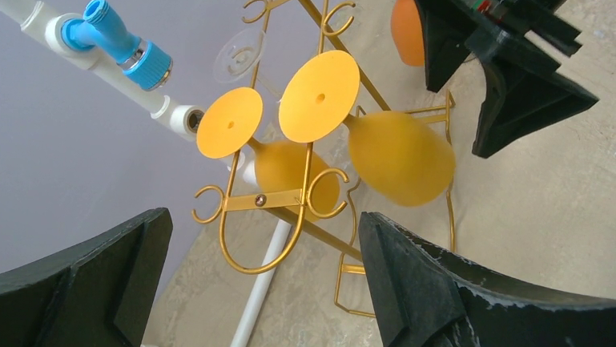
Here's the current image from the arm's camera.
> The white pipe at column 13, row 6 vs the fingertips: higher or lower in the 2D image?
higher
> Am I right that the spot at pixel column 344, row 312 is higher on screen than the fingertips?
no
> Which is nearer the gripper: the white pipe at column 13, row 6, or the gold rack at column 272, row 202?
the gold rack
